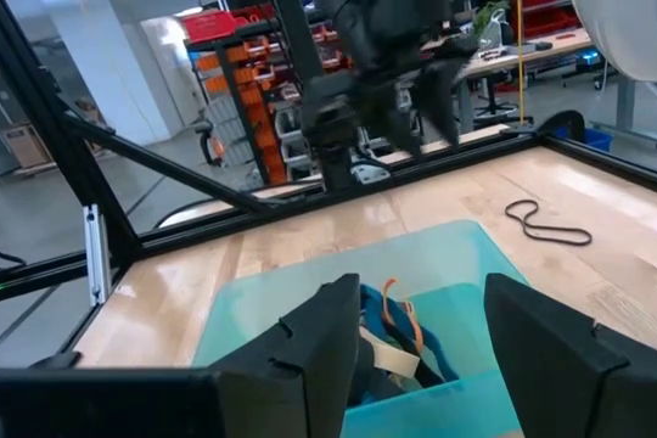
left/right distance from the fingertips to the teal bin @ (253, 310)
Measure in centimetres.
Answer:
For the teal bin @ (253, 310): 13.2 centimetres to the left.
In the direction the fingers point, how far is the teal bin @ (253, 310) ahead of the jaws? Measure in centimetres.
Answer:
21.9 centimetres ahead.
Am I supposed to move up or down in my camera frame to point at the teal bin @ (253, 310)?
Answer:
It has to go down to point at the teal bin @ (253, 310).
